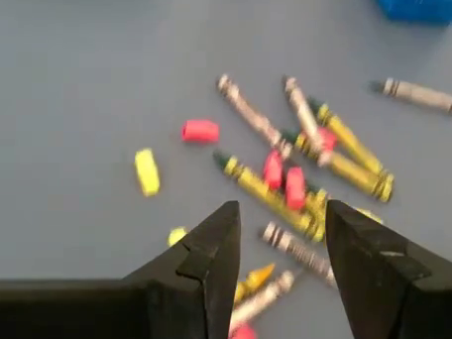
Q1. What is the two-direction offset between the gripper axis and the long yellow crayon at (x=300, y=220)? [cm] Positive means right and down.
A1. [+1.9, +4.9]

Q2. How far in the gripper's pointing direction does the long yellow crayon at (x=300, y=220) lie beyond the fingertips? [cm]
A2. 8.5

